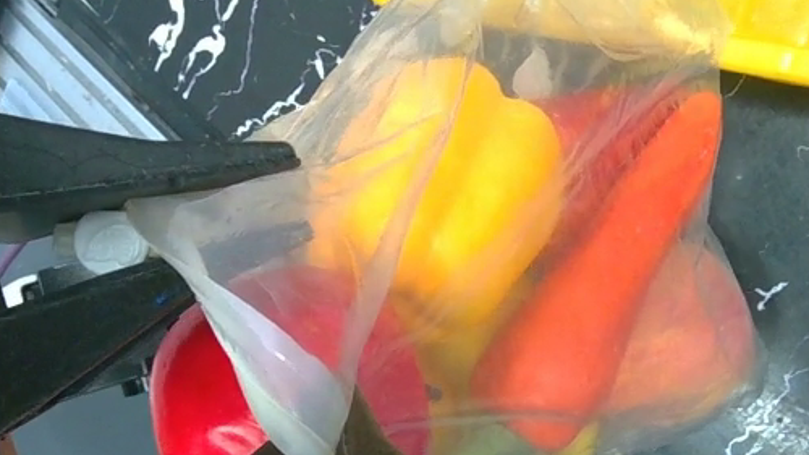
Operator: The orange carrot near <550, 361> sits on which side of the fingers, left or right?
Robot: I'm going with right.
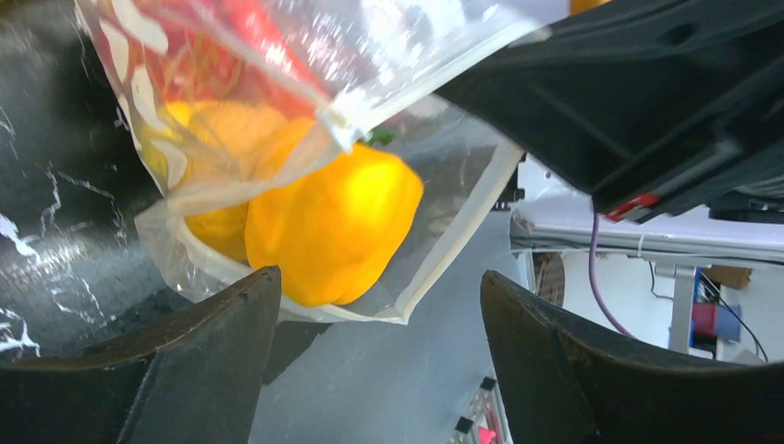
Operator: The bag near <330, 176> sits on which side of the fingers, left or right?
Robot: I'm going with left.
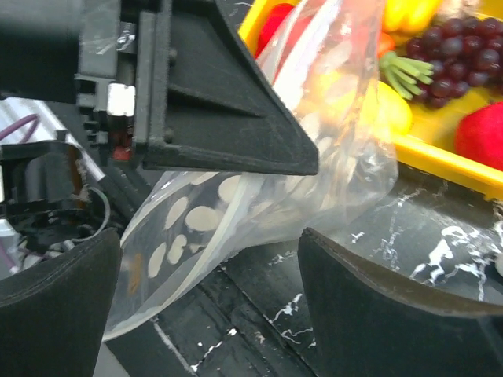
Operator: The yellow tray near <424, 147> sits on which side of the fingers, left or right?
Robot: I'm going with right.
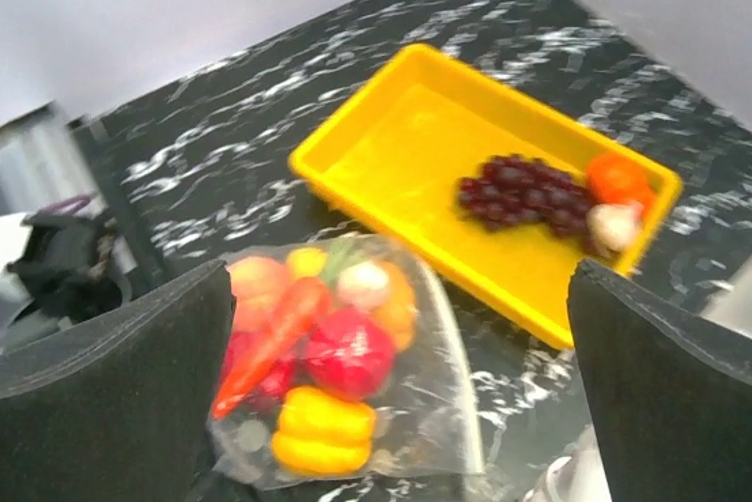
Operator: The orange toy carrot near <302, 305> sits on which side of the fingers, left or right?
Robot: I'm going with left.
